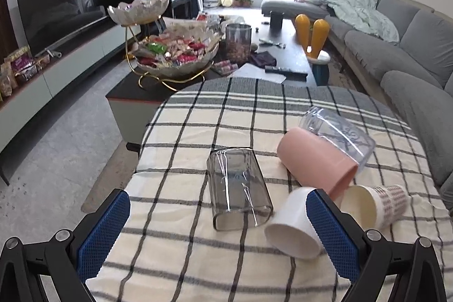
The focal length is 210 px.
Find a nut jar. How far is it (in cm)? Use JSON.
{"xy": [237, 42], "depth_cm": 73.8}
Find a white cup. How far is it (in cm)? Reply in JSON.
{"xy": [293, 228], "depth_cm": 17.9}
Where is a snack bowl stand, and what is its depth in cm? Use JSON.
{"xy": [171, 57], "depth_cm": 62.3}
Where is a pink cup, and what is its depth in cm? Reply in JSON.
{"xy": [318, 160], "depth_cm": 24.2}
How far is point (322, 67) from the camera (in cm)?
131.7
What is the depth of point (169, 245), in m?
0.225
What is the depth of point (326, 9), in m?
1.871
